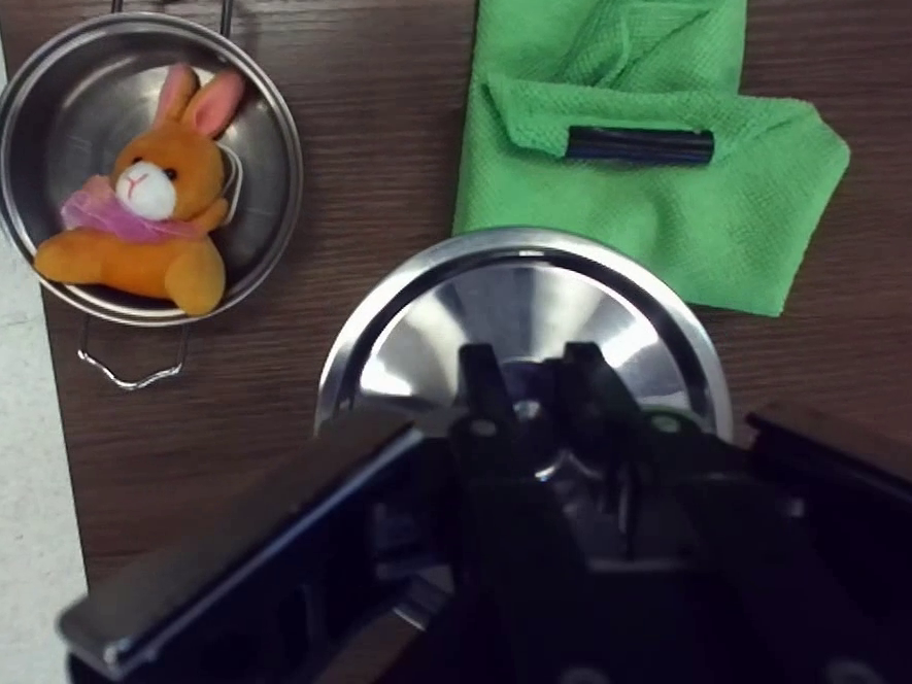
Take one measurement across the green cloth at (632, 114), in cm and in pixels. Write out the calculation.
Real size ≈ 12.3 cm
Edge pixels: (468, 97), (839, 137)
Apparent size = √((839 - 468)² + (137 - 97)²) = 373 px
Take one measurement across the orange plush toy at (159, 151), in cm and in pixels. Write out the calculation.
Real size ≈ 8.0 cm
Edge pixels: (125, 291), (181, 64)
Apparent size = √((181 - 125)² + (291 - 64)²) = 234 px
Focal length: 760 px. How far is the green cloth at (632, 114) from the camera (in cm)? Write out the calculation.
Depth = focal length · real size / apparent size = 760 · 12.3 / 373 = 25.1 cm
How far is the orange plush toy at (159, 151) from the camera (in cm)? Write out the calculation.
Depth = focal length · real size / apparent size = 760 · 8.0 / 234 = 26.0 cm
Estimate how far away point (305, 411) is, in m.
0.297
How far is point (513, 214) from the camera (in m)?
0.254
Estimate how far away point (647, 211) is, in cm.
26.1
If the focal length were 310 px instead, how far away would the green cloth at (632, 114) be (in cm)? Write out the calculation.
Depth = focal length · real size / apparent size = 310 · 12.3 / 373 = 10.2 cm
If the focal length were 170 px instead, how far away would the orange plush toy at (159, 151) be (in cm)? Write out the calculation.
Depth = focal length · real size / apparent size = 170 · 8.0 / 234 = 5.8 cm
